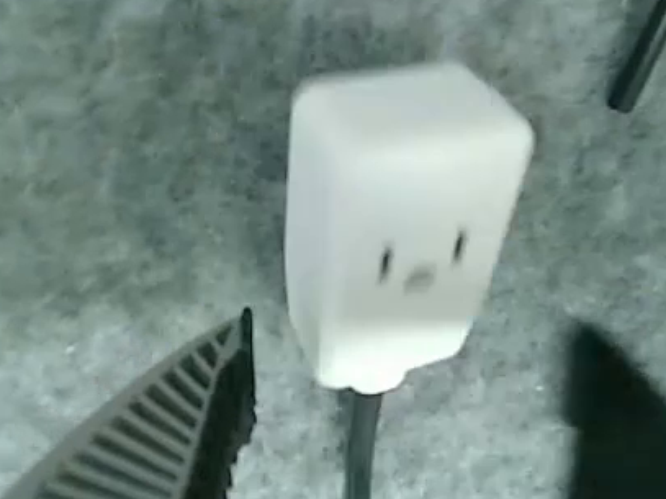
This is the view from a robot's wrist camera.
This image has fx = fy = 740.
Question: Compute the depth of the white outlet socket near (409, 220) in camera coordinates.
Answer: 10.2 cm

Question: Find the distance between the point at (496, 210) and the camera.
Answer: 10.7 cm

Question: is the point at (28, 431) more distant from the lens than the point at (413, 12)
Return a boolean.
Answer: true

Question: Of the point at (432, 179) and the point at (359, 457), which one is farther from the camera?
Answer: the point at (359, 457)

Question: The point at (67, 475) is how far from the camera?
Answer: 8.9 cm

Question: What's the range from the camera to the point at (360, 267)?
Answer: 10.5 cm

